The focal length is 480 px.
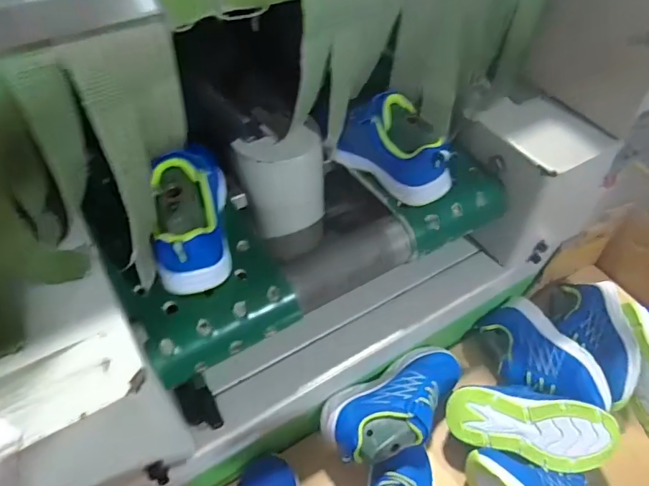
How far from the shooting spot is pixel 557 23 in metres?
0.517

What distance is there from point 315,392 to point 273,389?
255 millimetres

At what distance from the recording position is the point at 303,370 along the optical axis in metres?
0.780

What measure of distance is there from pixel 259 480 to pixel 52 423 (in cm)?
26.9

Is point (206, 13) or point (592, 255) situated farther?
point (592, 255)

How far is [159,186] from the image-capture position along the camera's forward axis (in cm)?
43.4

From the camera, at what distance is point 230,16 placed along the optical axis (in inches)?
14.06

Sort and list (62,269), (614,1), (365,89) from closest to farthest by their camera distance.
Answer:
1. (62,269)
2. (614,1)
3. (365,89)

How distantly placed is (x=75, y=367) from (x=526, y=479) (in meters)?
0.459

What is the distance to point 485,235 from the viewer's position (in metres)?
0.610

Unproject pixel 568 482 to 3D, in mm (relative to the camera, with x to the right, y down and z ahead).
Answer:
(272, 267, 504)

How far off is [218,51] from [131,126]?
0.284m

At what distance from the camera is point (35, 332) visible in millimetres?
372

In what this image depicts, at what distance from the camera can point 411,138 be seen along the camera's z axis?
0.497 m

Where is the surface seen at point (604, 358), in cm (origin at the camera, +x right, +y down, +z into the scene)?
(36.3, 15.0, 59.1)

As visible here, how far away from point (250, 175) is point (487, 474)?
425 millimetres

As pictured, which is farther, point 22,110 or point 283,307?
point 283,307

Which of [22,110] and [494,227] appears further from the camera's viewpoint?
[494,227]

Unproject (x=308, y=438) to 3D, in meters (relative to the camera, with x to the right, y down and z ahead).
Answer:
(-0.020, 0.250, 0.595)

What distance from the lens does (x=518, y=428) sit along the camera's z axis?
0.527 metres

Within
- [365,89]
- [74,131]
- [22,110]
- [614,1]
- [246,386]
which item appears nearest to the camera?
[22,110]

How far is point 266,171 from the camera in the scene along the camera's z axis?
0.527 meters

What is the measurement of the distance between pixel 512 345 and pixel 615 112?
306mm
